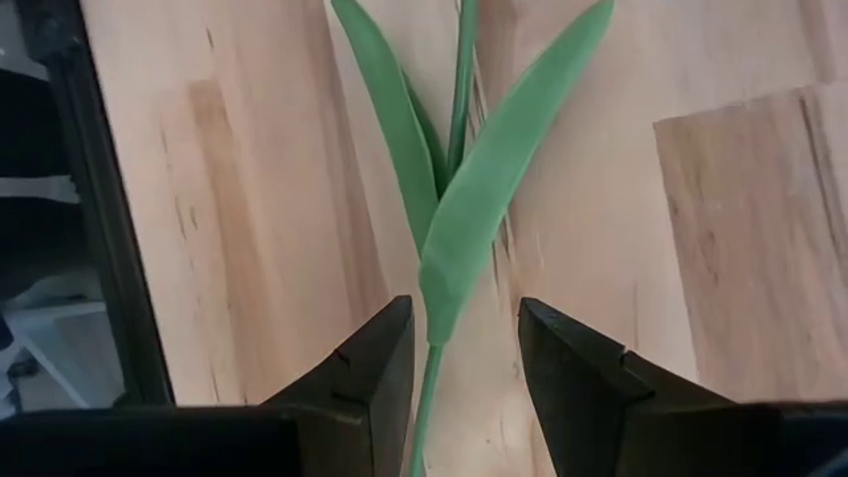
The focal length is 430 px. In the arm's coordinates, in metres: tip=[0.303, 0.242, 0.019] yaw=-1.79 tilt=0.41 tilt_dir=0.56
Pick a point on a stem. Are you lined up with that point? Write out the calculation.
Stem: pixel (433, 353)
Going straight down, the gripper lands at: (493, 289)
Error right in the picture ≈ -0.019 m
Error up in the picture ≈ -0.022 m
Picture right, in the arm's axes = (cos(yaw), sin(yaw)) = (cos(-1.79), sin(-1.79)) = (-0.217, -0.976)
Picture up, in the arm's axes = (-sin(yaw), cos(yaw)) = (0.976, -0.217)
Move = error right * picture right + error up * picture up = -0.019 * (-0.217, -0.976) + (-0.022) * (0.976, -0.217) = (-0.017, 0.023) m
New position = tip + move = (0.303, 0.242) + (-0.017, 0.023) = (0.286, 0.265) m
Distance to move = sqrt((-0.017)^2 + 0.023^2) = 0.029 m
Lined up (within 0.02 m)? 0.029 >= 0.02, so no
